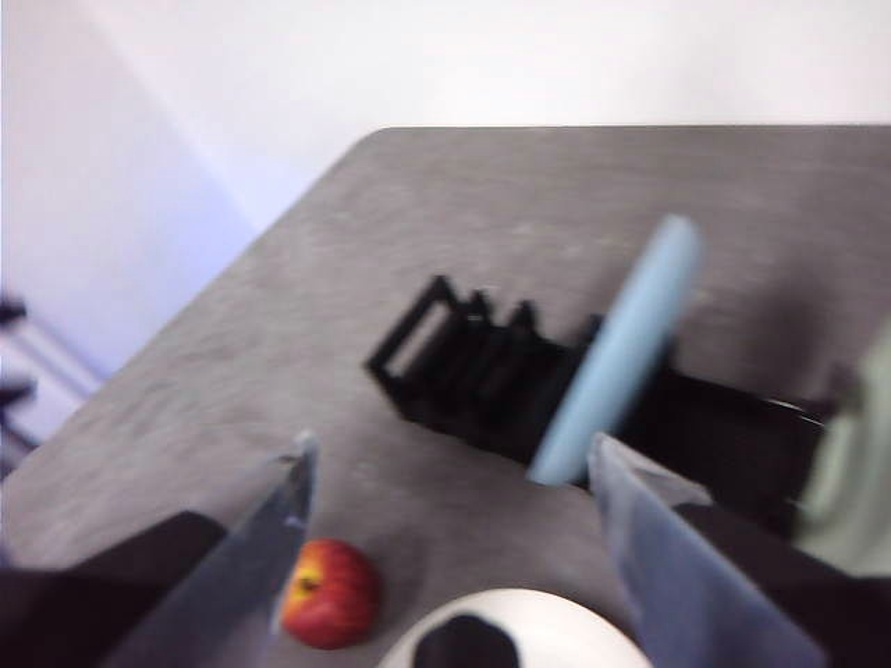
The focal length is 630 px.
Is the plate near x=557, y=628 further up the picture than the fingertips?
No

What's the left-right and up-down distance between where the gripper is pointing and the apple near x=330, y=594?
Left by 8.3 cm, then down by 24.2 cm

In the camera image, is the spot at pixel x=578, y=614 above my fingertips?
No

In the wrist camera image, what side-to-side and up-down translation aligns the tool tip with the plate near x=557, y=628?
Right by 6.3 cm, then down by 23.9 cm

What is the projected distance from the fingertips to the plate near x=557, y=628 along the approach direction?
Approx. 18.2 cm

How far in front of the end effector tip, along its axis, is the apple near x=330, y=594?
Approx. 21.2 cm

